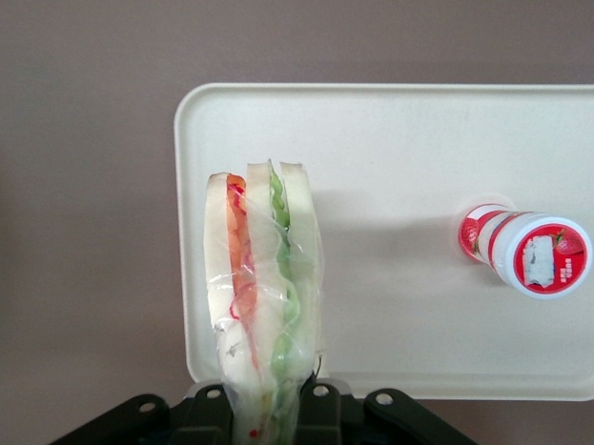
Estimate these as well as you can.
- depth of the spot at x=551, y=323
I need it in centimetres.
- 31.9 cm
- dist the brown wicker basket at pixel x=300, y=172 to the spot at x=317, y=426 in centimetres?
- No brown wicker basket visible
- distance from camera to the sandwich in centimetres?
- 12.7 cm
